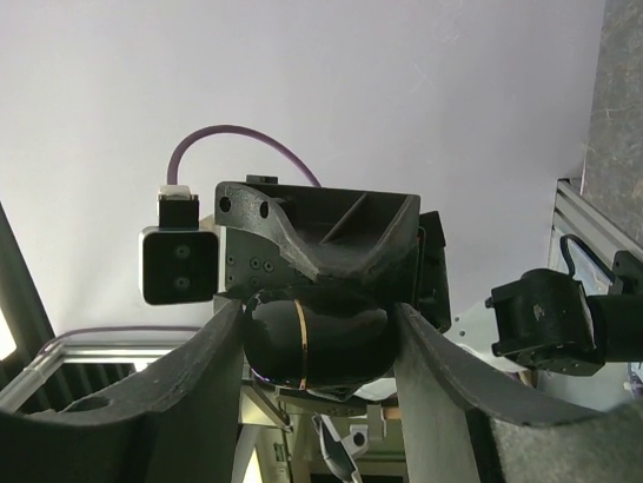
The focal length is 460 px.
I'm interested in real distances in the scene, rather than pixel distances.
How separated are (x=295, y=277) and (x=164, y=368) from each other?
0.14 m

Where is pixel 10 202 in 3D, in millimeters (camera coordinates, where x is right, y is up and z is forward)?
(-538, 68, 797)

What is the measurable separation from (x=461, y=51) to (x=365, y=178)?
22.2cm

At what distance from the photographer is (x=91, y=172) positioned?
2.479 feet

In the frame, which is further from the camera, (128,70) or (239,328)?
(128,70)

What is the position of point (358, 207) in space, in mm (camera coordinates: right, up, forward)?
(15, 14, 192)

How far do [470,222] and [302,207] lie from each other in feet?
1.85

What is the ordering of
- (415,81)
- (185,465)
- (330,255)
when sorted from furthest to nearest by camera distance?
(415,81), (330,255), (185,465)

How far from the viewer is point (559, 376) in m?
0.70

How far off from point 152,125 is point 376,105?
0.34 m

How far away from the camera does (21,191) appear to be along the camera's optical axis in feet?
2.58

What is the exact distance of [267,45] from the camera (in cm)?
64.8

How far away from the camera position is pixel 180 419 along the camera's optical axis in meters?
0.07

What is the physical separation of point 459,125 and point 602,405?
0.41 metres

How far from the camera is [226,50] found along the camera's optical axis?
656 mm

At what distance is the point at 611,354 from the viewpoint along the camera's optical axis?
39.3 cm

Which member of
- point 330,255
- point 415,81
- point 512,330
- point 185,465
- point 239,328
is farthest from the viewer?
point 415,81

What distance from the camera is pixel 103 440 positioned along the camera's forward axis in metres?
0.05

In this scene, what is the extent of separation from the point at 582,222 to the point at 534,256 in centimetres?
14.4

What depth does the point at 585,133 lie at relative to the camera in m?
0.65

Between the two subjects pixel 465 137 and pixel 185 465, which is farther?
pixel 465 137

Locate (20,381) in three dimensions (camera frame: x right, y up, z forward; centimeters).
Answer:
(-53.2, -24.7, 81.2)

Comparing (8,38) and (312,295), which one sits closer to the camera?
(312,295)
